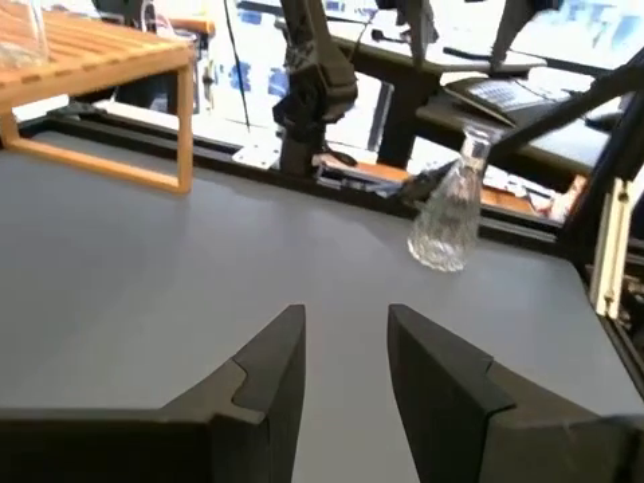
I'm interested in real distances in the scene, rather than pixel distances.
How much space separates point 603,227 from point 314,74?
0.36 metres

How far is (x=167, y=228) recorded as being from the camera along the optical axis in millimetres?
439

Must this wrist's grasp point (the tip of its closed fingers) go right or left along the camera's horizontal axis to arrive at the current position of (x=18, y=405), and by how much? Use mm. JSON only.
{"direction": "left", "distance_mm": 186}

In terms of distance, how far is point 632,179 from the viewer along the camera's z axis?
0.49 metres

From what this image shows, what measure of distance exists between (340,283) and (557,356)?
200mm

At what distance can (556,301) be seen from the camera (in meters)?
0.46

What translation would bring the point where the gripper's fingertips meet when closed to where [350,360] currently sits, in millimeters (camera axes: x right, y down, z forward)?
(16, 71, 223)

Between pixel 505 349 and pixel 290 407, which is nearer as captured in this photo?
pixel 290 407

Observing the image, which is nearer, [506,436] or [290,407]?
[506,436]

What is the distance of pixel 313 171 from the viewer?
0.58 meters

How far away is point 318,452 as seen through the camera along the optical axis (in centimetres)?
26.2

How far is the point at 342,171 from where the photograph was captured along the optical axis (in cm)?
61.7

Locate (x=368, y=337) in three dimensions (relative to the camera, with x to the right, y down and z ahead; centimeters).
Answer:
(3.8, 7.9, 35.9)

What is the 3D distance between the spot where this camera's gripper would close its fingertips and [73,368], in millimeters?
246

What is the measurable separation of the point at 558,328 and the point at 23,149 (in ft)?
2.10

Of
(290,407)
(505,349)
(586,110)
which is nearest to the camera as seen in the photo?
(290,407)

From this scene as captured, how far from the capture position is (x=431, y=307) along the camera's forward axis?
1.348ft

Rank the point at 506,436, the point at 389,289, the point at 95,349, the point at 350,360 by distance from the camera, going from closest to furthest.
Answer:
the point at 506,436 < the point at 95,349 < the point at 350,360 < the point at 389,289

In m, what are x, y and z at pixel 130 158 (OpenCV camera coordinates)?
(-0.254, -0.110, 0.567)

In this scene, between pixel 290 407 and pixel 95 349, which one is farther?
pixel 95 349

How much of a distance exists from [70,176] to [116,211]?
0.10 m

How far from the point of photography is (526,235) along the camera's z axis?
0.55m

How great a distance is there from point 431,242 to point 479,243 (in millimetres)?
109

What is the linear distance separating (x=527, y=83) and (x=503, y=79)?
0.08m

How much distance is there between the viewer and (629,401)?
0.35 meters

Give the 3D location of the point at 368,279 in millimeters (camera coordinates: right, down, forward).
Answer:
(45, 38, 430)

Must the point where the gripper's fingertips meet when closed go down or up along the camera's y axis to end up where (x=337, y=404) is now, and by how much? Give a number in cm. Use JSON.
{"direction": "down", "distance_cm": 9.1}
